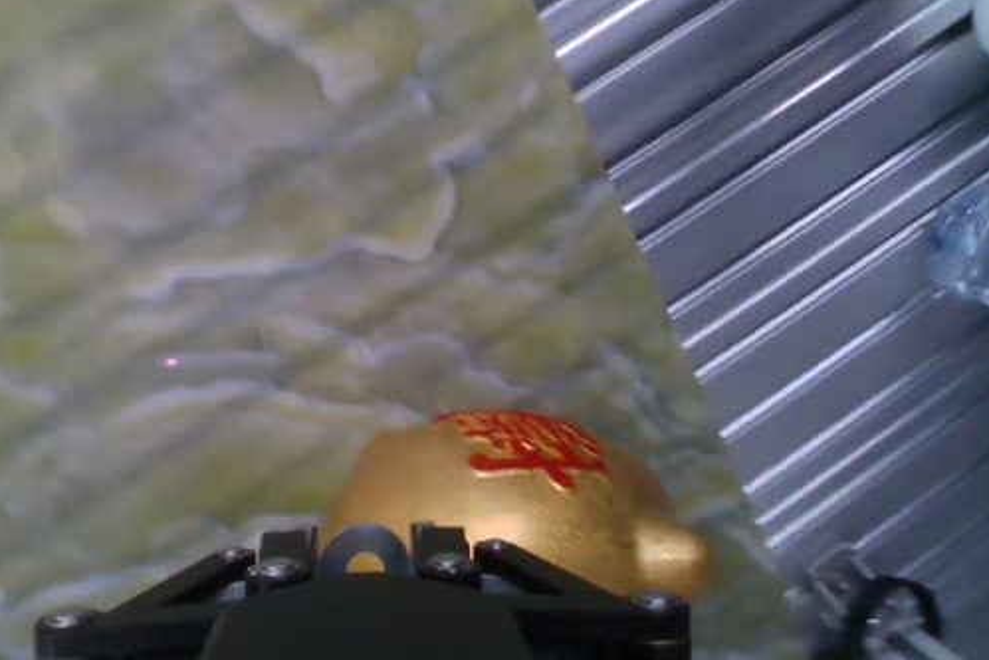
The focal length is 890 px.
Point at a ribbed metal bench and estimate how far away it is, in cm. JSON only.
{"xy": [811, 205], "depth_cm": 43.8}
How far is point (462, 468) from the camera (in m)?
0.33
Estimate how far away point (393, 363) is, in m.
0.40
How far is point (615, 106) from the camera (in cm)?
39.5
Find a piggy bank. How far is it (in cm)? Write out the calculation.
Pixel: (514, 502)
Edge pixels: (355, 468), (674, 520)
Size in pixels = √((674 − 355)² + (520 − 468)²) = 323 px
Actual size ≈ 12.3 cm
Depth = focal length × actual size ÷ size in pixels = 890 × 12.3 ÷ 323 = 33.9 cm
